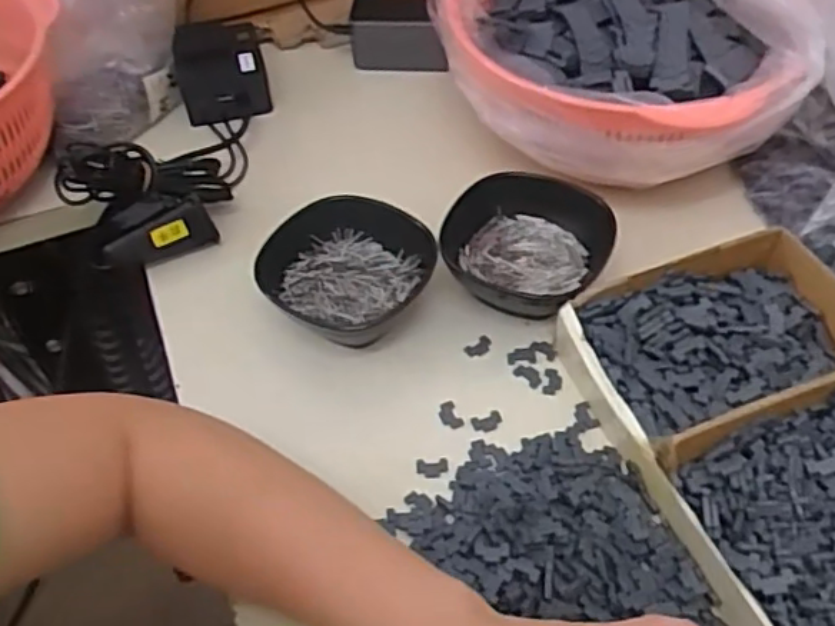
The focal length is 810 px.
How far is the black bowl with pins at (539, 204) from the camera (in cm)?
55.5
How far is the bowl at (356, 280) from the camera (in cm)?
55.5
